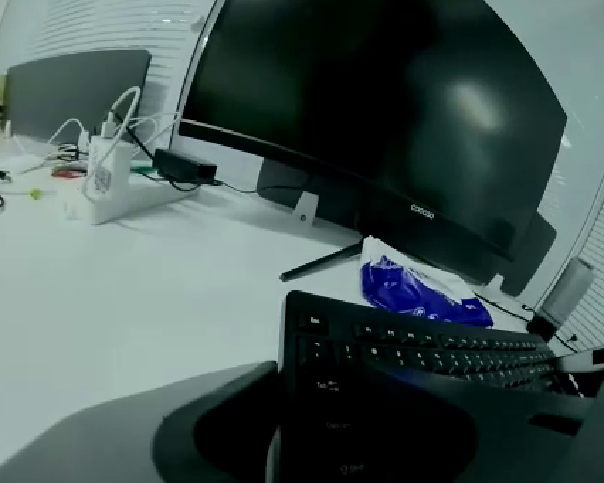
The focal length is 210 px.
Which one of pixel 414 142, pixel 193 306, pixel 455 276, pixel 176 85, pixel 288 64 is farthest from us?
pixel 176 85

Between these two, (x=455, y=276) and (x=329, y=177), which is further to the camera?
(x=455, y=276)

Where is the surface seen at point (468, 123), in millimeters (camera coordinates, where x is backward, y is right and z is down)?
(-221, 219, -163)

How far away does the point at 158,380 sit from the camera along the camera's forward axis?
0.296ft

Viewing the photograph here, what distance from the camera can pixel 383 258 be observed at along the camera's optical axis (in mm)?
244

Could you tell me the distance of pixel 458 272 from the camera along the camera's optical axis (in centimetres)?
44.2

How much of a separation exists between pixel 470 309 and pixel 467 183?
7.05 inches

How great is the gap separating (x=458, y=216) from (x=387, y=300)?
188mm

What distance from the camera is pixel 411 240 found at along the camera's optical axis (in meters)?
0.42

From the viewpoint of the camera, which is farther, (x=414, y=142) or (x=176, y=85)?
(x=176, y=85)

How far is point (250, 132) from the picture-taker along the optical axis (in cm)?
20.3

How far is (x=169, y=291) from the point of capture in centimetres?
15.1

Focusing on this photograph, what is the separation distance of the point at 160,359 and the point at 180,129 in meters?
0.20

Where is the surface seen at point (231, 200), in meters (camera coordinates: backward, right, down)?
(-0.383, -0.128, -0.076)

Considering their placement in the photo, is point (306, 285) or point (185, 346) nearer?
point (185, 346)

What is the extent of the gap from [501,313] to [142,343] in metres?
0.59

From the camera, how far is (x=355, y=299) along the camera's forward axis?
219 mm

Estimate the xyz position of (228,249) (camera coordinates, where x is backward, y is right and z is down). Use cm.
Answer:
(-23.3, -8.1, 0.9)

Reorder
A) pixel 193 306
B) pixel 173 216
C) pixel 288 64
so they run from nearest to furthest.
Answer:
pixel 193 306
pixel 288 64
pixel 173 216

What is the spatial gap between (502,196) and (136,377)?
0.49 metres

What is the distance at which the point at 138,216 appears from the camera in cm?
23.0

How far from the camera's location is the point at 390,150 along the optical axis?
22.7cm

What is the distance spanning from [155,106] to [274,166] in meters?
0.32
